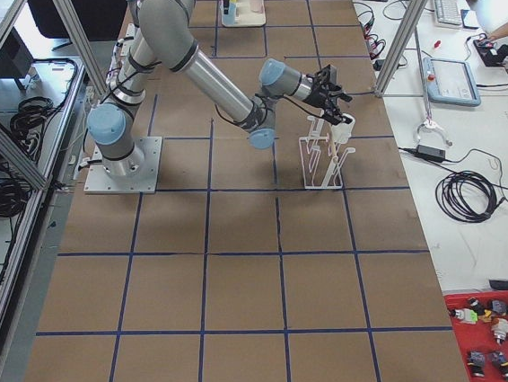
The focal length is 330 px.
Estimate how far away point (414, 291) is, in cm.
99.4
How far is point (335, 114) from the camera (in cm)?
101.4
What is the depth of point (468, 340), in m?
0.987
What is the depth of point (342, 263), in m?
1.039
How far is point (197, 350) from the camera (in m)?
0.921
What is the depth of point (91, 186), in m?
1.178
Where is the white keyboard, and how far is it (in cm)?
(450, 14), 176.2 cm
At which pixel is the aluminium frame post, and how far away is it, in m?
(414, 13), 1.098 m
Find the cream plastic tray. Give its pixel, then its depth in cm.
(247, 16), 169.6 cm
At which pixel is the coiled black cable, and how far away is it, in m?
(466, 197), 1.234 m
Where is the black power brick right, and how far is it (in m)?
(432, 153), 1.331 m
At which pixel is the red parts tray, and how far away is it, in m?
(491, 326), 1.000 m
